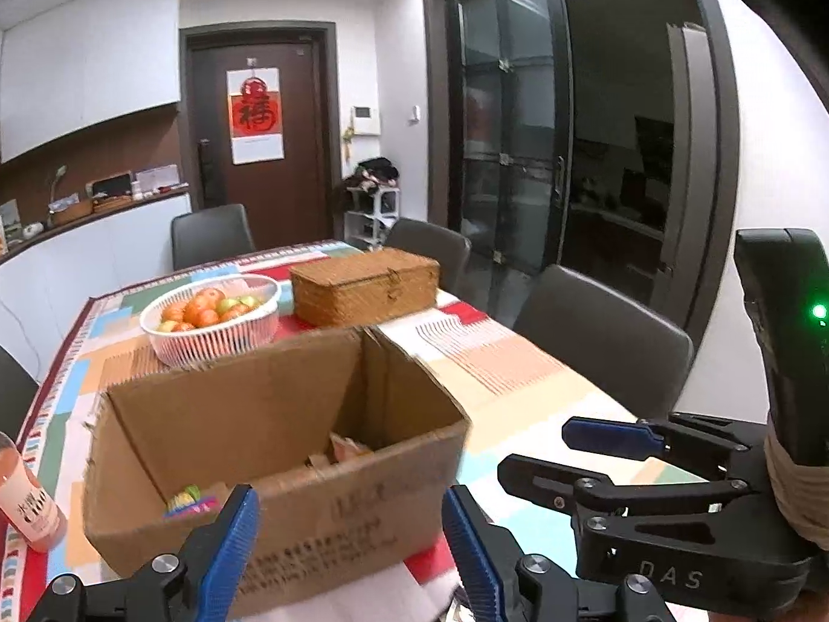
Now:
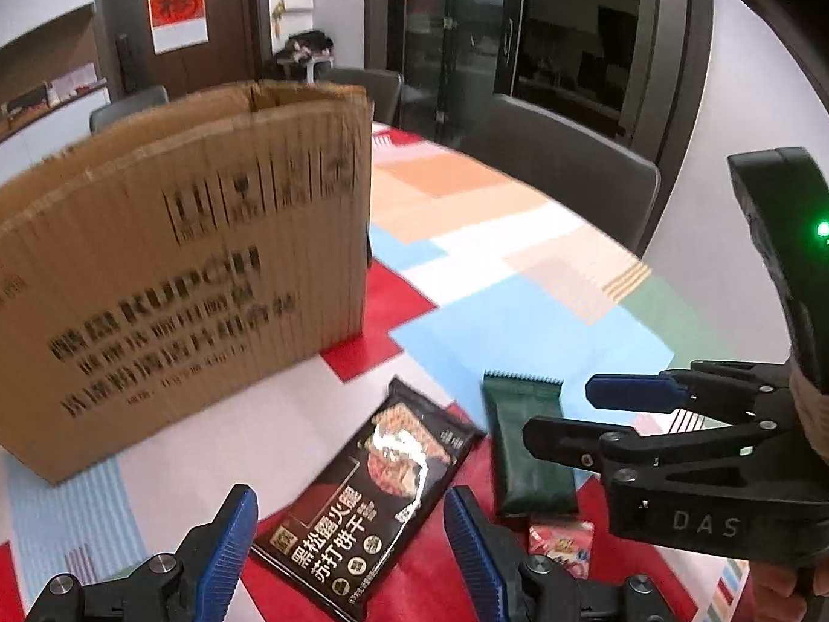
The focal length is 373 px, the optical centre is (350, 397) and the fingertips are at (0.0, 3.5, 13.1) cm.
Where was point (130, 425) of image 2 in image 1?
[260, 603]
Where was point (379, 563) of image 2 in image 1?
out of view
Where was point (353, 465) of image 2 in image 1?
out of view
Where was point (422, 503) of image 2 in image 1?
out of view
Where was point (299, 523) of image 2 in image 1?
out of view
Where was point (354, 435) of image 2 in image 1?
out of view
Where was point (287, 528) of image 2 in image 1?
out of view
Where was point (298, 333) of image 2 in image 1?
[393, 552]
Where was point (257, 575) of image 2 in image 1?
out of view
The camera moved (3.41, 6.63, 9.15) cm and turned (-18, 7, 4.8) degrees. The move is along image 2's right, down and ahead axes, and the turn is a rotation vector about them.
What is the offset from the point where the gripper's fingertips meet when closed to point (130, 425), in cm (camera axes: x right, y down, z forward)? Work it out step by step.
Match in image 1: (260, 603)
Lens distortion: too large to triangulate
Depth by eye: about 18.4 cm
Right of the camera: about -12.4 cm
Down from the camera: about 1.6 cm
Offset = (right, down, depth) - fingertips = (-12.4, 1.6, 18.4) - (0.0, 3.5, 13.1) = (-12.4, -1.9, 5.3) cm
Between the fingers? no
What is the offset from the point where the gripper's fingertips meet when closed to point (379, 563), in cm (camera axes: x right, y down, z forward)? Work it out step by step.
Match in image 1: out of view, so can't triangulate
Depth by eye: about 15.0 cm
Right of the camera: about 1.3 cm
Down from the camera: about 7.2 cm
Offset = (right, down, depth) - fingertips = (1.3, 7.2, 15.0) - (0.0, 3.5, 13.1) = (1.3, 3.7, 1.9) cm
Between the fingers? no
